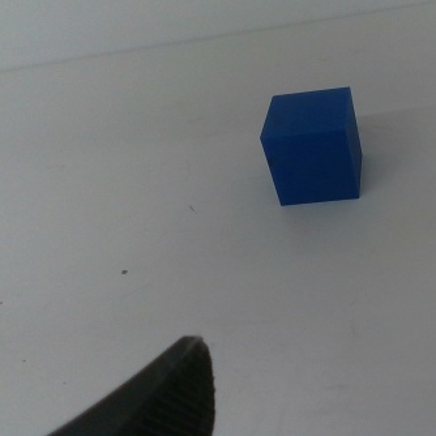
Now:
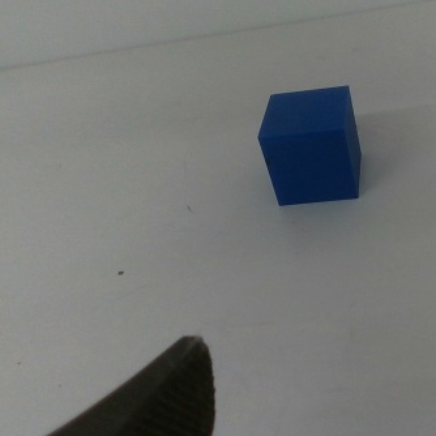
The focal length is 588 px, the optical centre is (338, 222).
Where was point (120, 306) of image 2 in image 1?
[123, 305]
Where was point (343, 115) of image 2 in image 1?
[345, 116]
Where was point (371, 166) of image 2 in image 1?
[372, 167]
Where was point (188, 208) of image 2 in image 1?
[191, 208]
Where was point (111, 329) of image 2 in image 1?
[115, 328]
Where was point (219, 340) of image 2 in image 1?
[221, 338]
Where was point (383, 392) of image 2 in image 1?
[384, 390]
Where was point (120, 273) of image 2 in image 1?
[124, 272]
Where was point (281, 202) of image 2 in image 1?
[283, 203]
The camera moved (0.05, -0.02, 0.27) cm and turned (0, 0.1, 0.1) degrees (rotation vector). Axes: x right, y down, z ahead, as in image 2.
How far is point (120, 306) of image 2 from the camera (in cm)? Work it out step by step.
Match in image 1: (123, 305)
Lens distortion: small
With the camera's turn undone = (123, 305) rotated by (0, -0.1, -0.1) degrees = (122, 305)
Parallax in x = 122 - 120 = 2 px, too small to triangulate
Estimated depth ≈ 32.1 cm
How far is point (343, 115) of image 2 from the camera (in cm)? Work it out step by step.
Match in image 1: (345, 116)
Lens distortion: small
With the camera's turn undone = (345, 116) rotated by (0, -0.1, -0.1) degrees = (344, 116)
Parallax in x = 344 - 343 = 1 px, too small to triangulate
Estimated depth ≈ 33.9 cm
